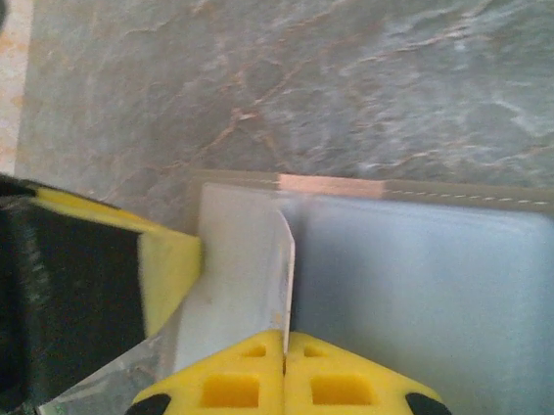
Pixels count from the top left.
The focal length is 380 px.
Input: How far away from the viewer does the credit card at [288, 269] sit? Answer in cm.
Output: approx. 11.5 cm
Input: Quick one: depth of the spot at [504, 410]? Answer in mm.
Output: approx. 75 mm
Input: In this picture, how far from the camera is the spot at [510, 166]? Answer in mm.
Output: approx. 80 mm
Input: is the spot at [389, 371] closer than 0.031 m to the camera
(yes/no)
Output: no
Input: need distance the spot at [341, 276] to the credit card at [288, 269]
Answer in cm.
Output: approx. 1.7 cm
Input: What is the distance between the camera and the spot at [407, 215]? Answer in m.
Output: approx. 0.095 m
